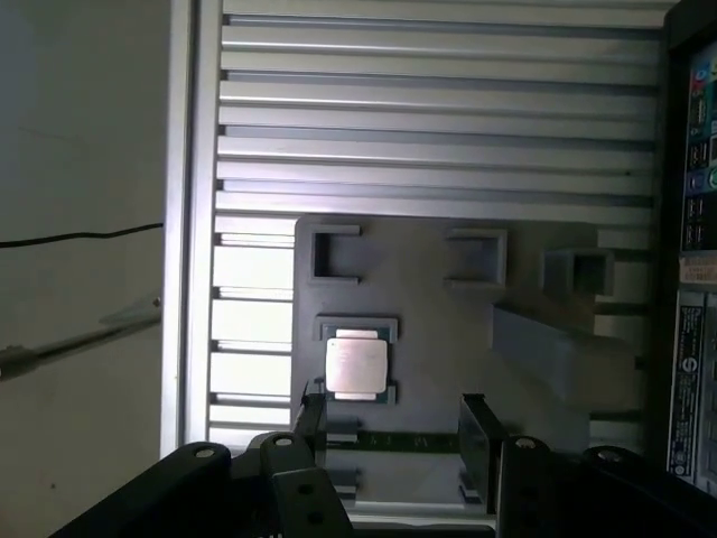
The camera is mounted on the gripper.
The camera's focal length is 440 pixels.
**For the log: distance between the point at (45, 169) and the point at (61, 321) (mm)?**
approx 404 mm

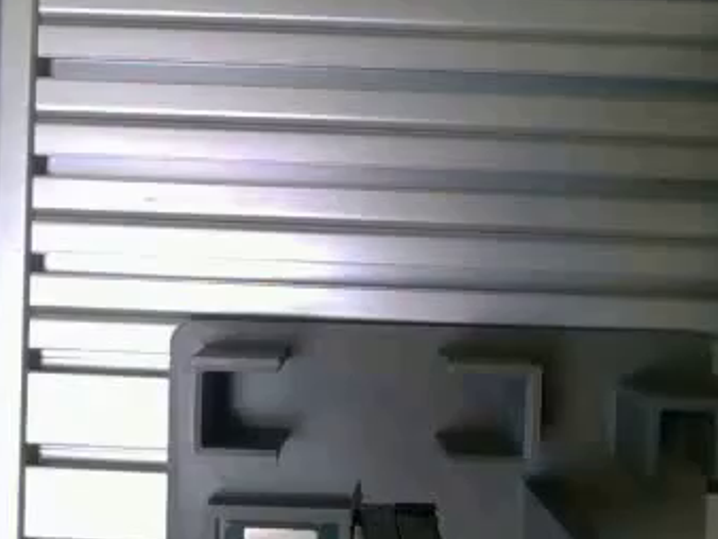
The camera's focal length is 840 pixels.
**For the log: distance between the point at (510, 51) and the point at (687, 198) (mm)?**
approx 92 mm

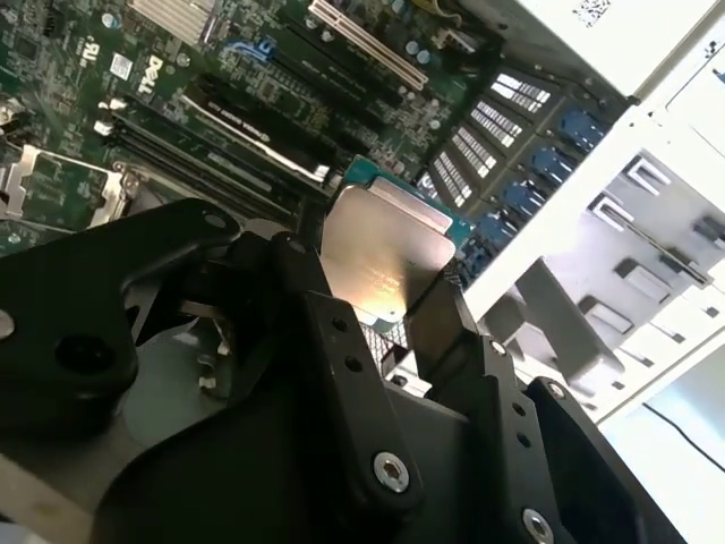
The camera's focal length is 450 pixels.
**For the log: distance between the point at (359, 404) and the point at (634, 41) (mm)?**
approx 173 mm

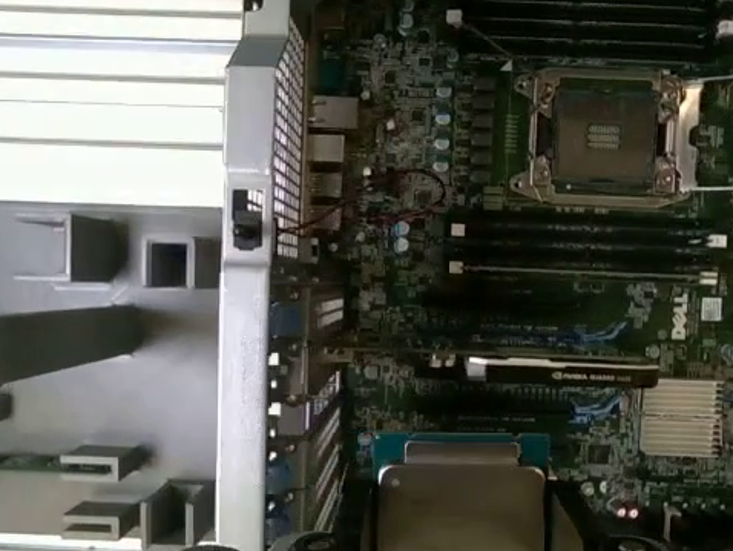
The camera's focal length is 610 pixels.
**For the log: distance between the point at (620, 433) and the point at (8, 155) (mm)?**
approx 410 mm

